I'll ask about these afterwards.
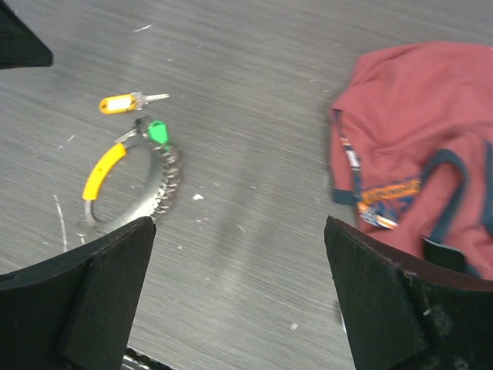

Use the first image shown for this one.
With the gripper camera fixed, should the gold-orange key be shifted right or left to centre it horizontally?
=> right
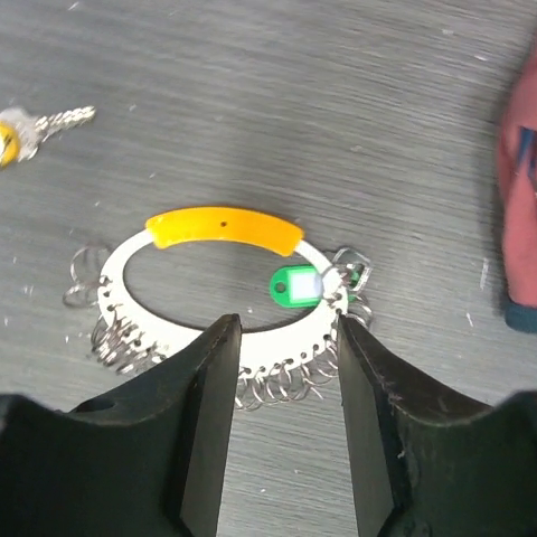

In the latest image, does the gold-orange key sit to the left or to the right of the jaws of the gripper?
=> left
